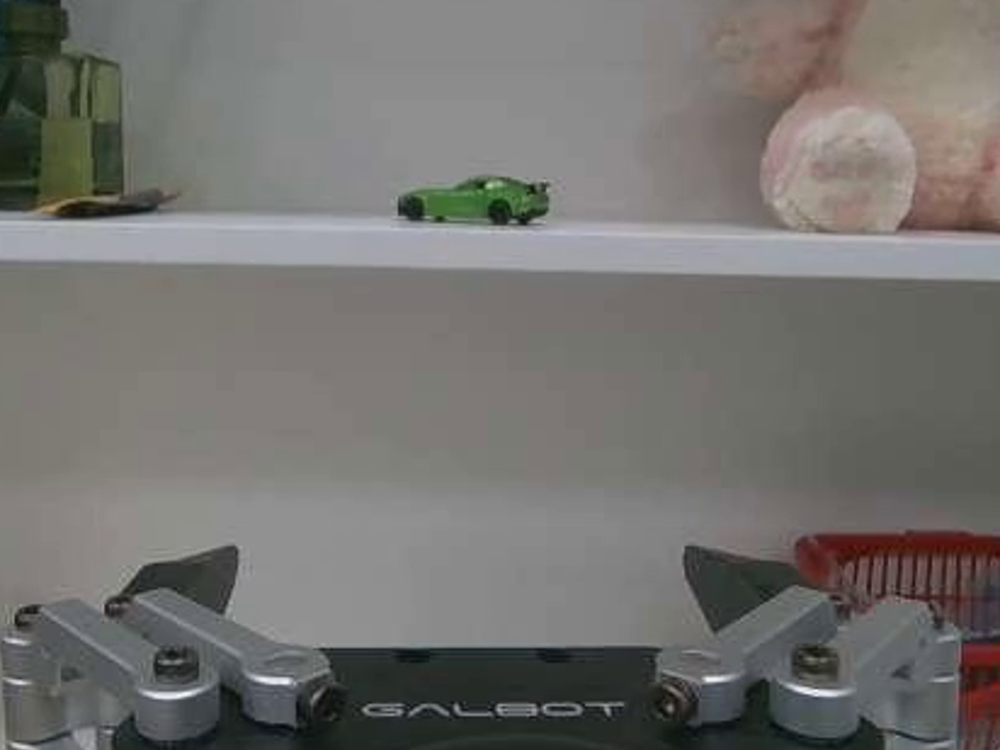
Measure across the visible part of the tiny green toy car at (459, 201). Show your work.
True size ~ 8.1 cm
Endpoints: (399, 201), (549, 201)
Size in the image = 549 - 399 = 150 px
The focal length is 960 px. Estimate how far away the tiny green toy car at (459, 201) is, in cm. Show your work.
Distance = focal length * true size / size in the image = 960 * 8.1 / 150 = 51.8 cm
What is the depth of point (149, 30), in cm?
66.1
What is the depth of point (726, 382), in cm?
70.0
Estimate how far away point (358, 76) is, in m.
0.665
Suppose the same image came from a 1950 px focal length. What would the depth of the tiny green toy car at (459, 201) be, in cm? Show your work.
Distance = focal length * true size / size in the image = 1950 * 8.1 / 150 = 105.3 cm
